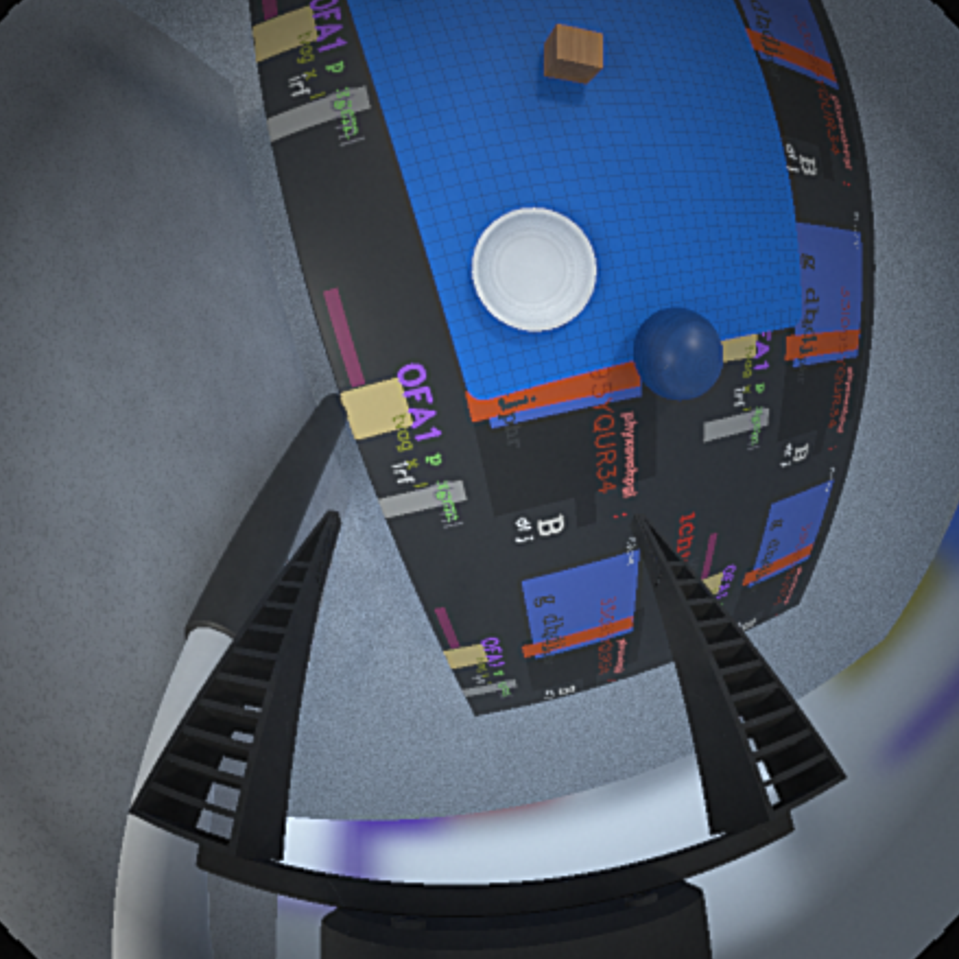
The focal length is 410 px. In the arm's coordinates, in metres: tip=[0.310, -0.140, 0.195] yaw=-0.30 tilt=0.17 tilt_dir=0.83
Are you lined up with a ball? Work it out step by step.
Ball: pixel (678, 352)
Going straight down, the gripper lands at: (453, 366)
Error right in the picture ~ 0.136 m
Error up in the picture ~ 0.032 m
Picture right, in the arm's axes = (cos(yaw), sin(yaw)) = (cos(-0.30), sin(-0.30)) = (0.955, -0.296)
Picture up, in the arm's axes = (-sin(yaw), cos(yaw)) = (0.296, 0.955)
Move = error right * picture right + error up * picture up = 0.136 * (0.955, -0.296) + 0.032 * (0.296, 0.955) = (0.139, -0.010) m
Goal = tip + move = (0.310, -0.140) + (0.139, -0.010) = (0.449, -0.150) m
Distance to move = sqrt(0.139**2 + (-0.010)**2) = 0.139 m
Lined up (within 0.02 m)? 0.139 >= 0.02, so no
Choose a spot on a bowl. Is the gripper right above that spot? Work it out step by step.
Bowl: pixel (534, 269)
Going straight down, the gripper lands at: (453, 366)
Error right in the picture ~ 0.051 m
Error up in the picture ~ 0.071 m
Picture right, in the arm's axes = (cos(yaw), sin(yaw)) = (cos(-0.30), sin(-0.30)) = (0.955, -0.296)
Picture up, in the arm's axes = (-sin(yaw), cos(yaw)) = (0.296, 0.955)
Move = error right * picture right + error up * picture up = 0.051 * (0.955, -0.296) + 0.071 * (0.296, 0.955) = (0.070, 0.053) m
Goal = tip + move = (0.310, -0.140) + (0.070, 0.053) = (0.380, -0.087) m
Distance to move = sqrt(0.070**2 + 0.053**2) = 0.088 m
Lined up (within 0.02 m)? 0.088 >= 0.02, so no
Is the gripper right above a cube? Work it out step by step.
Cube: pixel (573, 53)
Going straight down, the gripper lands at: (453, 366)
Error right in the picture ~ 0.064 m
Error up in the picture ~ 0.227 m
Picture right, in the arm's axes = (cos(yaw), sin(yaw)) = (cos(-0.30), sin(-0.30)) = (0.955, -0.296)
Picture up, in the arm's axes = (-sin(yaw), cos(yaw)) = (0.296, 0.955)
Move = error right * picture right + error up * picture up = 0.064 * (0.955, -0.296) + 0.227 * (0.296, 0.955) = (0.128, 0.198) m
Goal = tip + move = (0.310, -0.140) + (0.128, 0.198) = (0.438, 0.058) m
Distance to move = sqrt(0.128**2 + 0.198**2) = 0.236 m
Lined up (within 0.02 m)? 0.236 >= 0.02, so no
